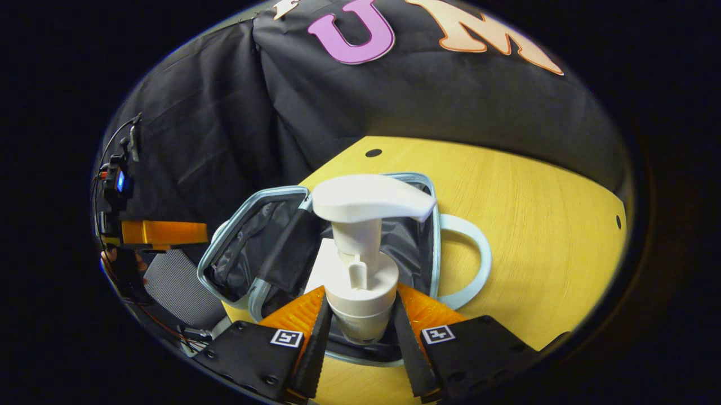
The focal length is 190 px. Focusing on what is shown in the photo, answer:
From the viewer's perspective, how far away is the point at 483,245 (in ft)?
0.67

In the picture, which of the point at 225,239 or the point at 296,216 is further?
the point at 225,239

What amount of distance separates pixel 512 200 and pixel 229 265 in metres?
0.62

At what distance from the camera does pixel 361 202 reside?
0.229ft

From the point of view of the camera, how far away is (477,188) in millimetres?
357

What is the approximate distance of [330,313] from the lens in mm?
108

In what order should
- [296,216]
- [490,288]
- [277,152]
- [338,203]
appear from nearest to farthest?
1. [338,203]
2. [490,288]
3. [296,216]
4. [277,152]

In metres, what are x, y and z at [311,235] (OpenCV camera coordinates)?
(-0.093, 0.061, 0.328)

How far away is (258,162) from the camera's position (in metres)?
0.91

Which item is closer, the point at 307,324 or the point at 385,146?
the point at 307,324

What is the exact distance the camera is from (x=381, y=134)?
662mm

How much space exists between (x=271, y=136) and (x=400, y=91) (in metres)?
0.77

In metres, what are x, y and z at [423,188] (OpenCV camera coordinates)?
(0.115, -0.039, 0.318)

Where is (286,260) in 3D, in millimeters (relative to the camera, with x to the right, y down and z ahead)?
(-117, 95, 261)

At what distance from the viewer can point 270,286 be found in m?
0.22

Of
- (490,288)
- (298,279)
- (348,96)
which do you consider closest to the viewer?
(490,288)

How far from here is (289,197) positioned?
40.8 cm

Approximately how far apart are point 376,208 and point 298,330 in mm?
85

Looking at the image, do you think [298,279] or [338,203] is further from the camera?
[298,279]

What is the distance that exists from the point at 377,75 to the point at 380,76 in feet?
0.04

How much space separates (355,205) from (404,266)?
230mm

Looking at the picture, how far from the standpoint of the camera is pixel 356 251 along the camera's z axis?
0.276 ft

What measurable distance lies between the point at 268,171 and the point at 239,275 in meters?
0.87
